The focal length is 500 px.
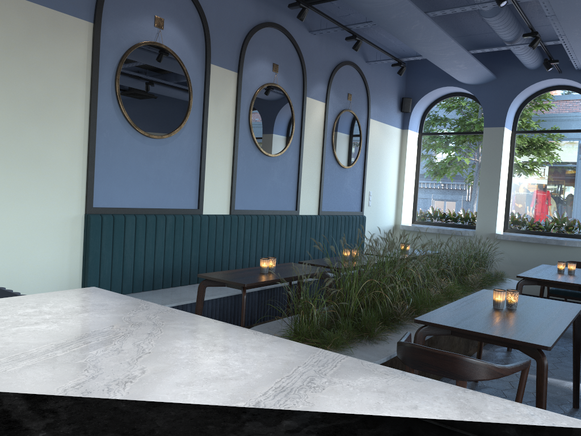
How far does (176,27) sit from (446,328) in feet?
11.9

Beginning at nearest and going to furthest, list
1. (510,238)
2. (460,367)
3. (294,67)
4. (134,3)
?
1. (460,367)
2. (134,3)
3. (294,67)
4. (510,238)

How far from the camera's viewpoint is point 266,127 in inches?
231

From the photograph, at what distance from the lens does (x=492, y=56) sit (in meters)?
8.06

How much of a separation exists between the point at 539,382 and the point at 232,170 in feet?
12.3

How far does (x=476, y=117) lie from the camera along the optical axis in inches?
342

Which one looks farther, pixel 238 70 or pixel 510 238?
pixel 510 238

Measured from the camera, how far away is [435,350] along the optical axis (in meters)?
2.15

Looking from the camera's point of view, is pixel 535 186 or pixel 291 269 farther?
pixel 535 186

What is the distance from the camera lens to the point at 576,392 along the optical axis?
3625 millimetres

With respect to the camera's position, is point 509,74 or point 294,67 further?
point 509,74

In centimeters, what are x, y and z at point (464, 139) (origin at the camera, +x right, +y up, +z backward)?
(306, 138, -881)

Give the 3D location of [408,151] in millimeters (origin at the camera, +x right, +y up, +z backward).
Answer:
(2116, 1192, -8998)

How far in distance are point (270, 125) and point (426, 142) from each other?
4.29 metres

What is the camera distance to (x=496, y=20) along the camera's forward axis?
576 cm

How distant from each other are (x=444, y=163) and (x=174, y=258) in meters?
5.89

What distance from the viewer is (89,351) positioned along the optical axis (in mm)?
942

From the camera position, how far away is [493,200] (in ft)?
26.4

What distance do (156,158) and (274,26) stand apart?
90.5 inches

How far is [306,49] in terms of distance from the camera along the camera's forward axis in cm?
641

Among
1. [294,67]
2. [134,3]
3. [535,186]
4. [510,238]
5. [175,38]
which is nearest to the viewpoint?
[134,3]

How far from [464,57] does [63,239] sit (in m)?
5.60

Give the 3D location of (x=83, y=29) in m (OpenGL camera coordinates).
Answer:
(-1.63, 1.49, -3.97)
